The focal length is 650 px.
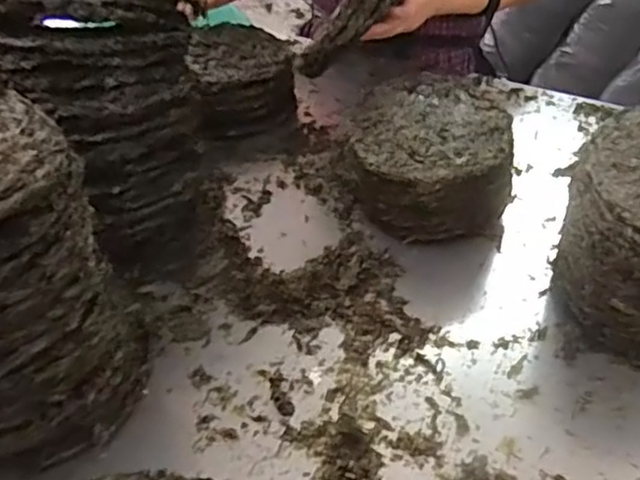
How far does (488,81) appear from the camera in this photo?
1.089 meters

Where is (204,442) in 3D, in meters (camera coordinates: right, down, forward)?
(-0.096, 0.181, 0.609)

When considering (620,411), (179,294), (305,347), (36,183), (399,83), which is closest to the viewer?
(36,183)

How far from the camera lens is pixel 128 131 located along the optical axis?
0.688 m

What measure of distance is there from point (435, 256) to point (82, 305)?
0.387 m

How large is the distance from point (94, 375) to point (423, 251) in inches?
14.74

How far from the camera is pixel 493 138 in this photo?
74.6cm

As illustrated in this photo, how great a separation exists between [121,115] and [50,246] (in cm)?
20.7

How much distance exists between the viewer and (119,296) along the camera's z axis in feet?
2.159

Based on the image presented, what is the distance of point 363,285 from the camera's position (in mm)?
730

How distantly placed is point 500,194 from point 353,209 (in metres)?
0.193

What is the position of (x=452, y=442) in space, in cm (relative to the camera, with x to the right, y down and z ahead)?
(12.4, 18.6, 58.1)

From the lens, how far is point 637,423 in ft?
1.888

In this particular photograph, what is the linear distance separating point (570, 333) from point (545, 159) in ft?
1.099

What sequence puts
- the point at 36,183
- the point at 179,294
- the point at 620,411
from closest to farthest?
1. the point at 36,183
2. the point at 620,411
3. the point at 179,294

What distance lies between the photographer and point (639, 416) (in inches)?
22.90

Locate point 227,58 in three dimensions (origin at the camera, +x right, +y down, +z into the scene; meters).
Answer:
(-0.125, -0.267, 1.005)

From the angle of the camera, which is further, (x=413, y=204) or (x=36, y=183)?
(x=413, y=204)

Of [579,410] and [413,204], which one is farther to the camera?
[413,204]

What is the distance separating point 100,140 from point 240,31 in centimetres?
46.8

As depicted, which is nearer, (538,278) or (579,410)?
(579,410)

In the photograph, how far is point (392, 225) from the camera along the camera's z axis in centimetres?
78.2

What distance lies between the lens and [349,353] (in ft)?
2.191
